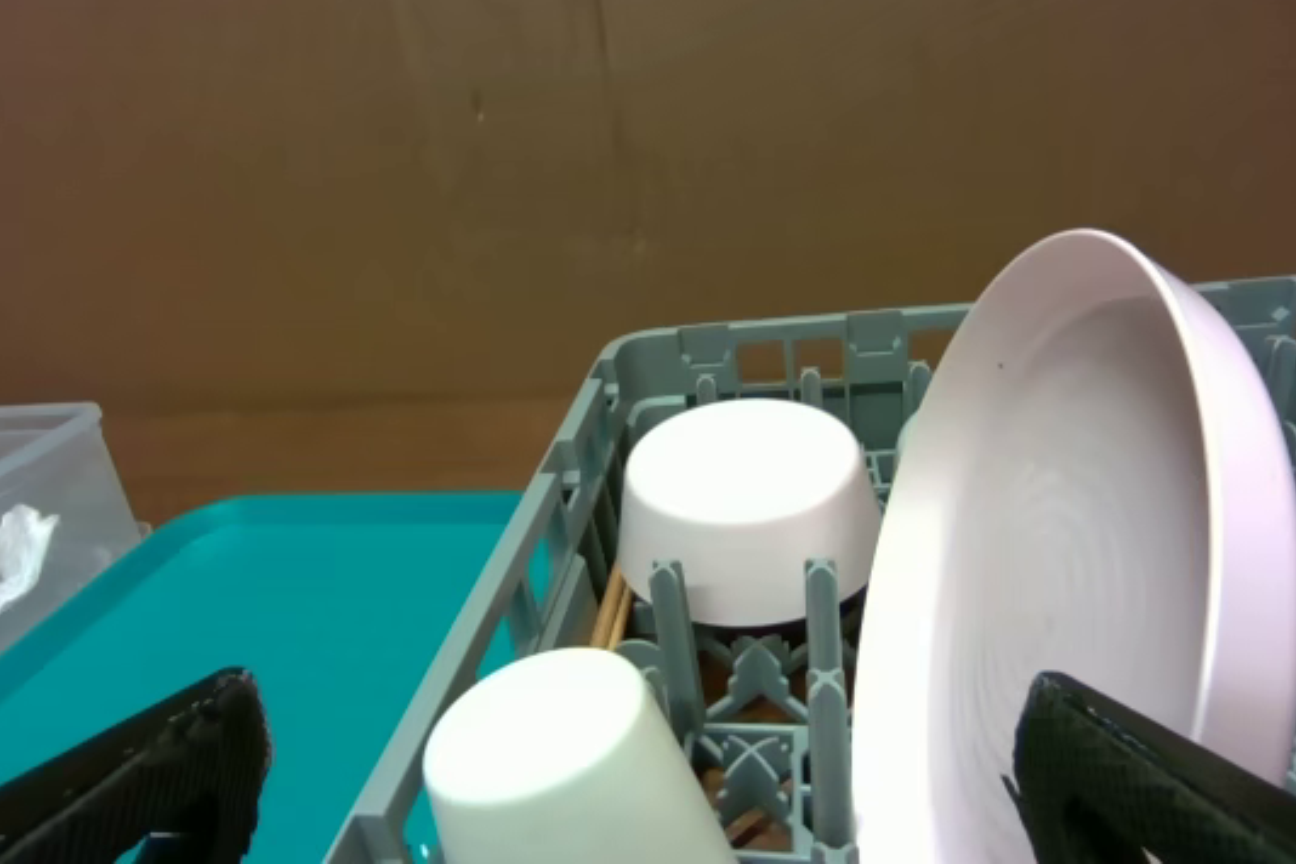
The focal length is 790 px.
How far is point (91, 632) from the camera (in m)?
0.443
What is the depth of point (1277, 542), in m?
0.117
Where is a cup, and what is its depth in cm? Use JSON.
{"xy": [573, 756], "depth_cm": 16.7}
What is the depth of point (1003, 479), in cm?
23.9
